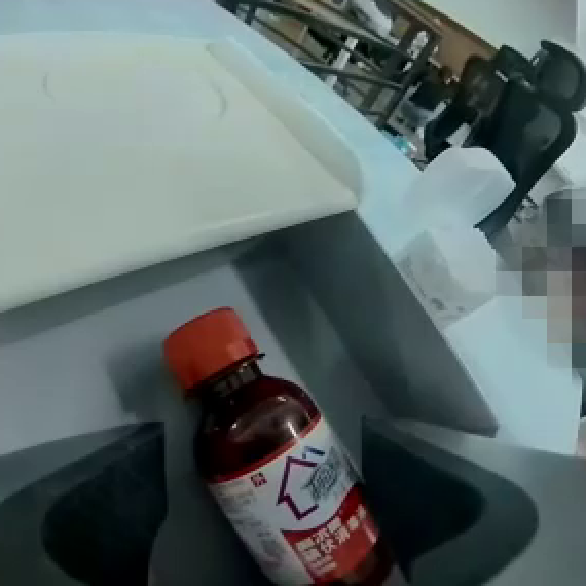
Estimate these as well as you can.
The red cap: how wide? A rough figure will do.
Somewhere near 19 mm.
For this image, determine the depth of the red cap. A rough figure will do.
95 mm, roughly.
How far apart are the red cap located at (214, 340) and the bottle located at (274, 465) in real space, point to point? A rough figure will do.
41 mm or so.
